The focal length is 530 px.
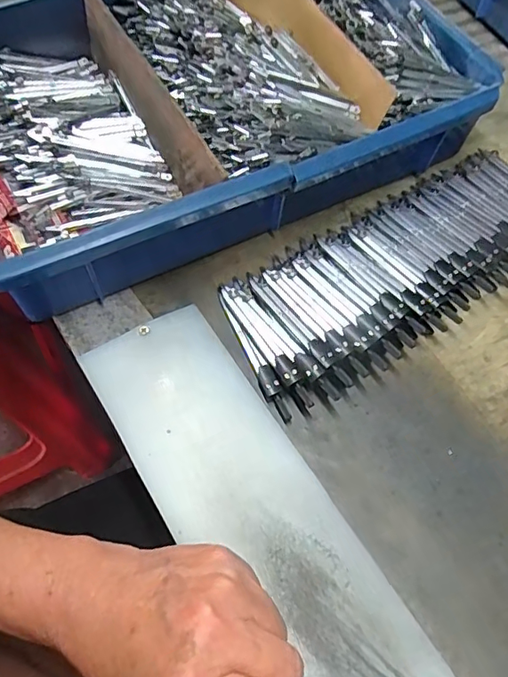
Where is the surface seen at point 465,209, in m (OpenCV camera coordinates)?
(0.172, -0.104, 0.440)

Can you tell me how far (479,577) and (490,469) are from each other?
6.9 cm

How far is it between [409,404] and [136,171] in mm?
280

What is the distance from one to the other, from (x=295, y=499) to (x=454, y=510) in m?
0.102

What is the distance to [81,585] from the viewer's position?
0.226 meters

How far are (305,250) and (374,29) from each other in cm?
17.9

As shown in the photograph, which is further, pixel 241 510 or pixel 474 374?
pixel 474 374

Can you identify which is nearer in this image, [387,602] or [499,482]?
[387,602]

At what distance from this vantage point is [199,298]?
0.400 m

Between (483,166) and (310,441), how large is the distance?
0.288 metres

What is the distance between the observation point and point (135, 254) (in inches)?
14.04

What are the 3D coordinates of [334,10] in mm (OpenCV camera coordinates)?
(64, -263, 440)

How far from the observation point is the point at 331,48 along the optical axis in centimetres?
43.5

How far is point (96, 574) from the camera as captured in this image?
0.231 m

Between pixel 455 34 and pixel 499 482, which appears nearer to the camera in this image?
pixel 499 482

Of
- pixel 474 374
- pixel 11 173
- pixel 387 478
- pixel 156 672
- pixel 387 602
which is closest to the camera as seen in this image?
pixel 156 672

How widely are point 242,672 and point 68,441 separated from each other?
0.702m

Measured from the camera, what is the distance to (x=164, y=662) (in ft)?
0.631

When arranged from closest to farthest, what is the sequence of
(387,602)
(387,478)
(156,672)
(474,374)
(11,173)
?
(156,672), (387,602), (387,478), (474,374), (11,173)

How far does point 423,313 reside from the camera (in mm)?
382

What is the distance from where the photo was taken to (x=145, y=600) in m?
0.215

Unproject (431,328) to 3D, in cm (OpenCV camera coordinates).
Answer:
(13.0, -0.6, 39.1)

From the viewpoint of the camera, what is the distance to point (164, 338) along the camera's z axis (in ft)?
1.231
